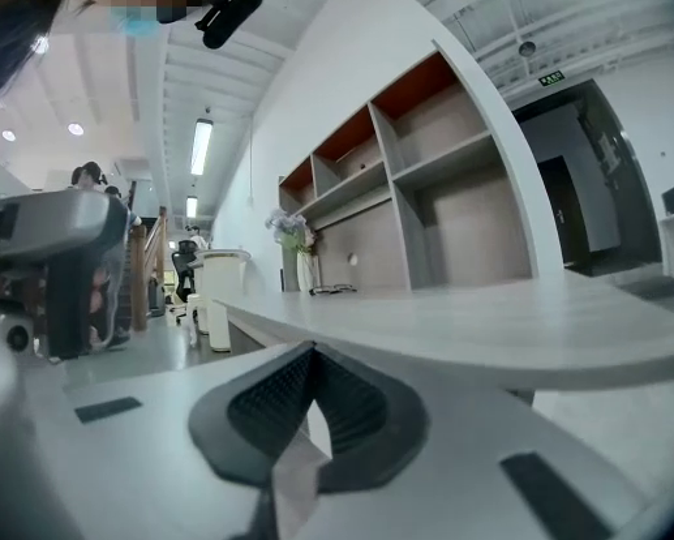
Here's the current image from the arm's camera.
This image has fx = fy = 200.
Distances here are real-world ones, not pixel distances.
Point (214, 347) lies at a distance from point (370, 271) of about 126 centimeters.
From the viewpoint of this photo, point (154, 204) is 360 centimeters away.
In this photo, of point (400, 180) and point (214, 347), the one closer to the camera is point (400, 180).
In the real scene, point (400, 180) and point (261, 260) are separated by 138 centimeters, point to point.
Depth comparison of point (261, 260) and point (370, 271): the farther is point (261, 260).
